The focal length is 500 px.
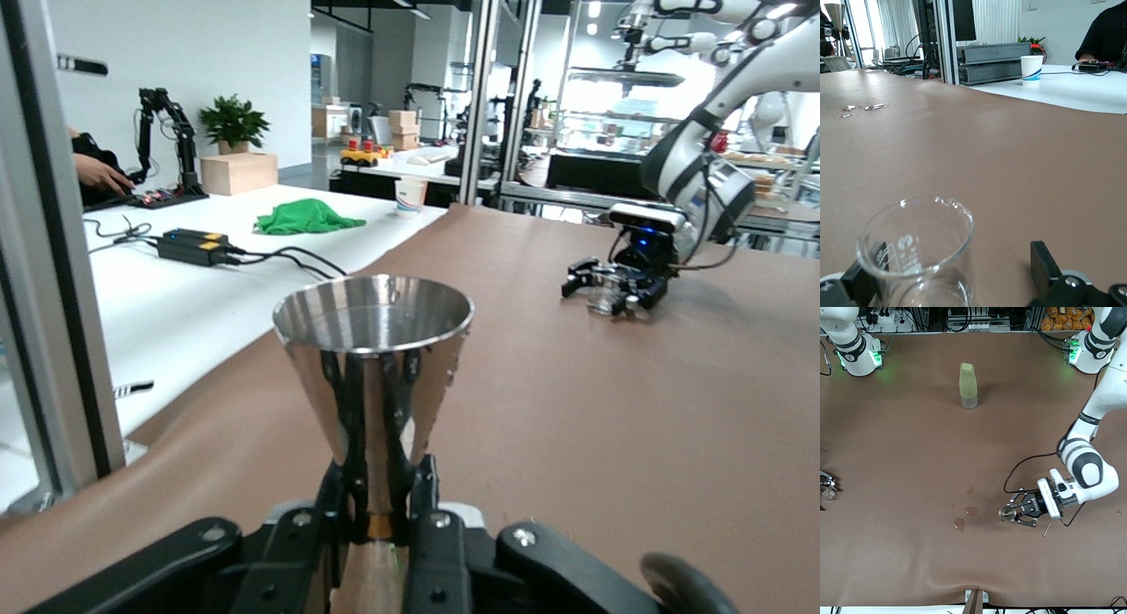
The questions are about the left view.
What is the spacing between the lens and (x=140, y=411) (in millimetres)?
440

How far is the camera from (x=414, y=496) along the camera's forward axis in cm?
13.4

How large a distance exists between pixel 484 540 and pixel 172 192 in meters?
1.364

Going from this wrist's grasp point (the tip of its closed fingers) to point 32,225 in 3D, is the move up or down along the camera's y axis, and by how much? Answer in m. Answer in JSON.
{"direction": "up", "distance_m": 0.109}

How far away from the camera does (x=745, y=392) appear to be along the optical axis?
556 millimetres

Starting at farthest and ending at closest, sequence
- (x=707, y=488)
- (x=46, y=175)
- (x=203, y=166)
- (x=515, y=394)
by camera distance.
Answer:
(x=203, y=166) → (x=515, y=394) → (x=707, y=488) → (x=46, y=175)

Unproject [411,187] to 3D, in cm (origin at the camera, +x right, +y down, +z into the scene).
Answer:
(-0.5, -31.6, 125.0)

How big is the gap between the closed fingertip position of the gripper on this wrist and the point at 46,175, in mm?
251

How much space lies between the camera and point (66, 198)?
0.275 meters

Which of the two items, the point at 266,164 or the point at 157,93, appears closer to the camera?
the point at 157,93

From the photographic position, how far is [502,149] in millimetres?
2023

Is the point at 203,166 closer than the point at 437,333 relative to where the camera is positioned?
No

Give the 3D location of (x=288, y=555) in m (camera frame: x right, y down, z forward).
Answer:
(-0.026, 0.050, 0.101)

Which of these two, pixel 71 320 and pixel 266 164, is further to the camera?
pixel 266 164

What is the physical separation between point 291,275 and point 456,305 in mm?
710

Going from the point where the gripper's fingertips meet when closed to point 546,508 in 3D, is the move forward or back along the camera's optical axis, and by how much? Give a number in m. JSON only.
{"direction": "forward", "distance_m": 0.205}

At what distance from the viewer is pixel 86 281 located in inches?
11.75

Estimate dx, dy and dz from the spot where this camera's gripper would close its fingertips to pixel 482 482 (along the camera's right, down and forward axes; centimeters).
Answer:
(6.4, 7.2, 22.6)

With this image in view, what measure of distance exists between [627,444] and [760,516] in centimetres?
10.8

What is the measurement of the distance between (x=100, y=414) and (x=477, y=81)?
1.231m

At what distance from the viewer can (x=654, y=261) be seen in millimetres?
714

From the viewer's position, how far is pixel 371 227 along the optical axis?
1149mm

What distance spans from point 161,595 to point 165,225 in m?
1.059

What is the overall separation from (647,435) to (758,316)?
1.541 feet

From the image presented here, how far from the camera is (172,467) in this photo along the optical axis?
0.369 meters

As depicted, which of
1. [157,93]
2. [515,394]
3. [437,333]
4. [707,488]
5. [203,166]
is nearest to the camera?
[437,333]

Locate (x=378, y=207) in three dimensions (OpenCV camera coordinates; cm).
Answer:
(-9.6, -28.6, 135.4)
